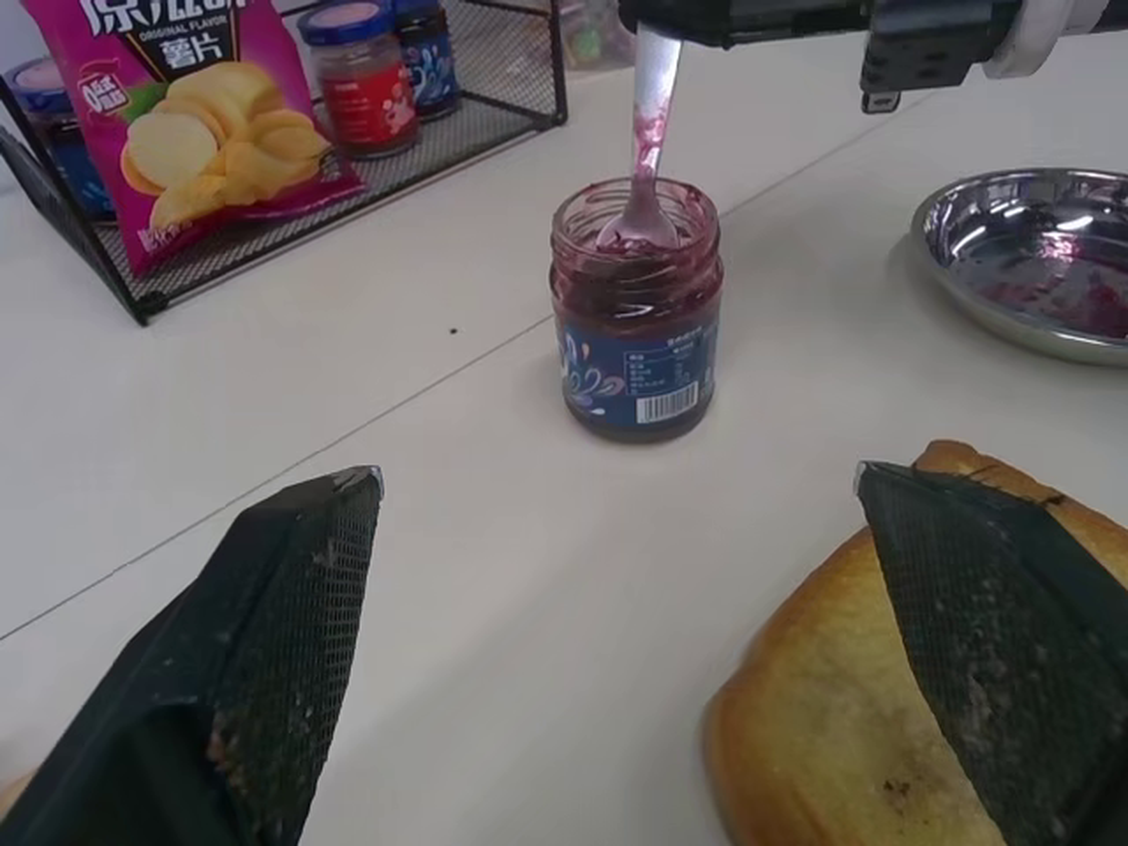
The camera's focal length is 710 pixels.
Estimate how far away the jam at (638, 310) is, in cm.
23.4
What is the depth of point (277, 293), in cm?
35.8
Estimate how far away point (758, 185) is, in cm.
39.8
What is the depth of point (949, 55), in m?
0.209
